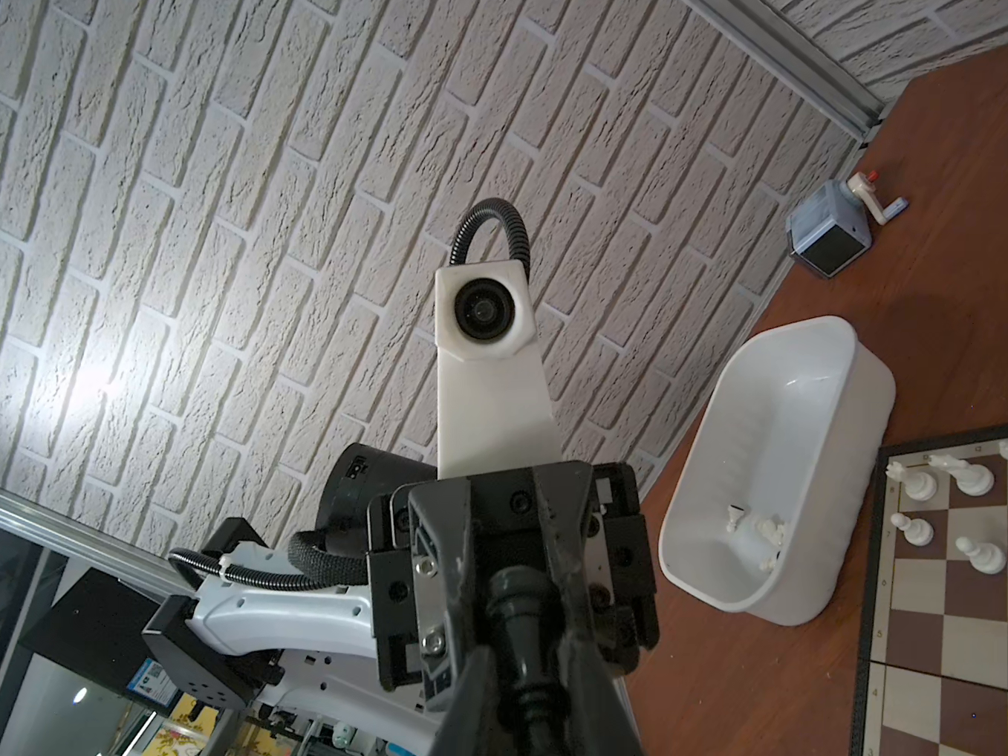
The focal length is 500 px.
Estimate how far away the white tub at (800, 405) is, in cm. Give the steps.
Actual span ~ 16.4 cm
Opposite edges: (696, 436), (864, 491)
Span in pixels = sqrt((864 - 696)**2 + (491 - 436)**2) = 177 px
Distance = focal length * actual span / span in pixels = 500 * 16.4 / 177 = 46.3 cm
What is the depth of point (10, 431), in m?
0.69
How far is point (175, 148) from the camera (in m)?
0.61
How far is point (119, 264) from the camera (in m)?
0.64
